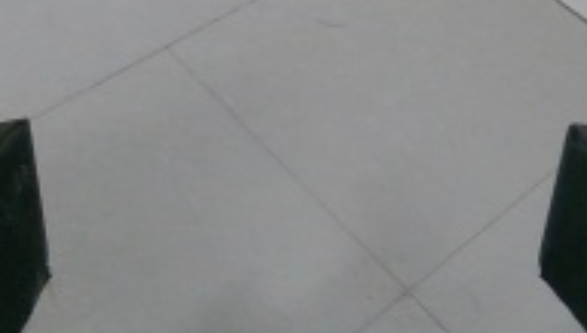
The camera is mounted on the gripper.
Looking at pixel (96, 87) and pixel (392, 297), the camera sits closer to pixel (392, 297).
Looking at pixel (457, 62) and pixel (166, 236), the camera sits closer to pixel (166, 236).
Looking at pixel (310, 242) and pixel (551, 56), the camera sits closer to pixel (310, 242).
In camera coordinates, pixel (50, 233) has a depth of 0.145 m.
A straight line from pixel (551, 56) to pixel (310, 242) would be 0.092 m long.
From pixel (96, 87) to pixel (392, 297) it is 0.092 m.
